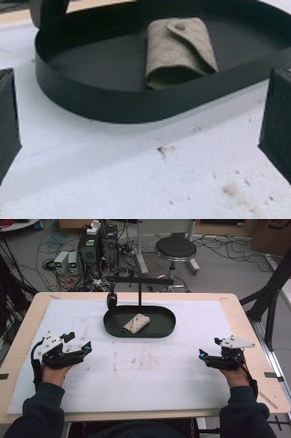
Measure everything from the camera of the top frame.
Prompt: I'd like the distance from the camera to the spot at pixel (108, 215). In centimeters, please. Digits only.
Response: 20.0

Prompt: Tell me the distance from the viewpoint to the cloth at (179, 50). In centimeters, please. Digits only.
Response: 30.4

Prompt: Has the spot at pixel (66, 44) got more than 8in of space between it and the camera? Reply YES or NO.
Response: YES

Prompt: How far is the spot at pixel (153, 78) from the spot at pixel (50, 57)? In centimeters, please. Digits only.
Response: 10.2

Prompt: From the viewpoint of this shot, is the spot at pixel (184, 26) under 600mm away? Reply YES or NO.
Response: YES

